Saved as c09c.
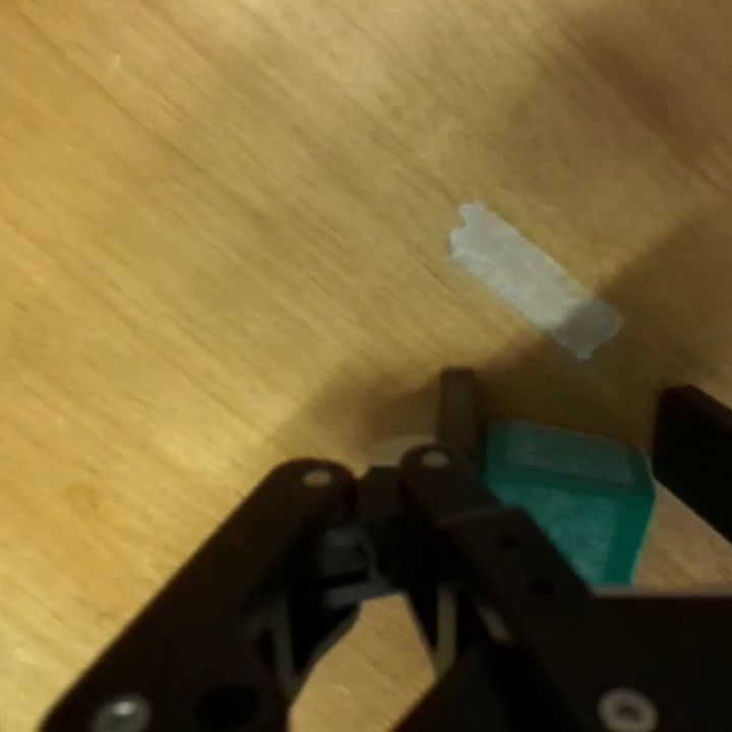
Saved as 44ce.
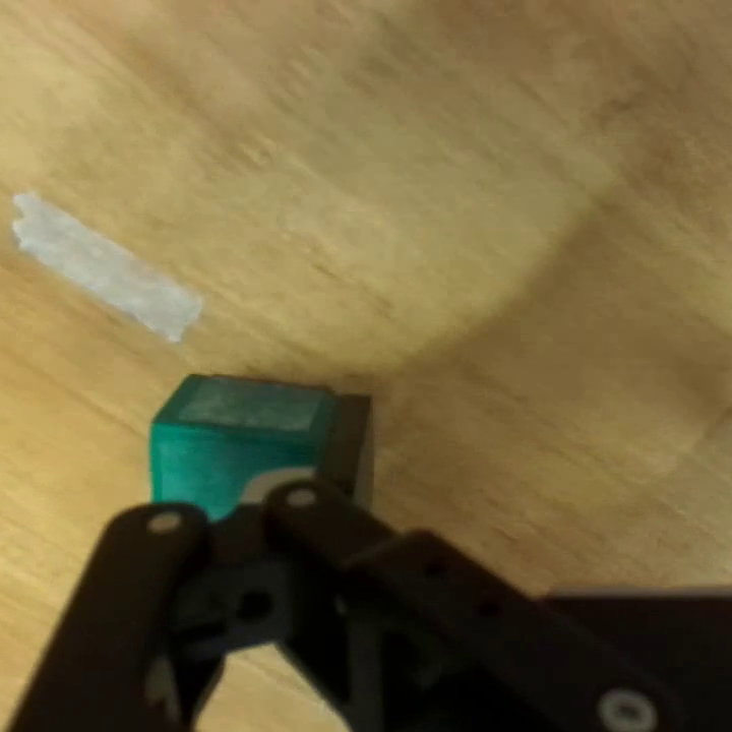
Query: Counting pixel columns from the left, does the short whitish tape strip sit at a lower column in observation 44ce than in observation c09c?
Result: Yes.
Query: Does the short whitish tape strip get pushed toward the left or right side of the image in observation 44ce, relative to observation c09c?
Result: Left.
